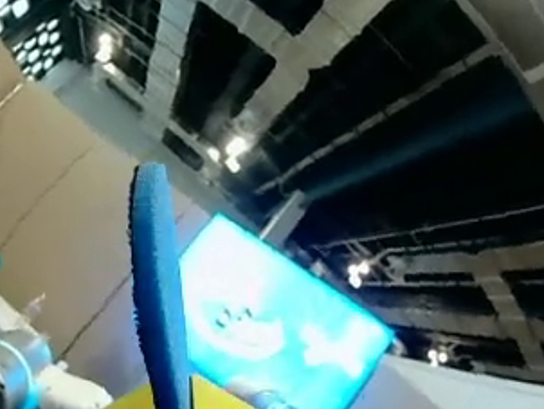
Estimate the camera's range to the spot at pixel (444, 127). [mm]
4289mm
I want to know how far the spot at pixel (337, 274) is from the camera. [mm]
7932mm
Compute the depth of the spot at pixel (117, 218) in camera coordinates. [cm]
218.2cm
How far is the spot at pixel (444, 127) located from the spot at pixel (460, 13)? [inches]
59.0in
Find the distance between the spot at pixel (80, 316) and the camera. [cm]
192.7cm
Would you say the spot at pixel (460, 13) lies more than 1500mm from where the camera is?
yes
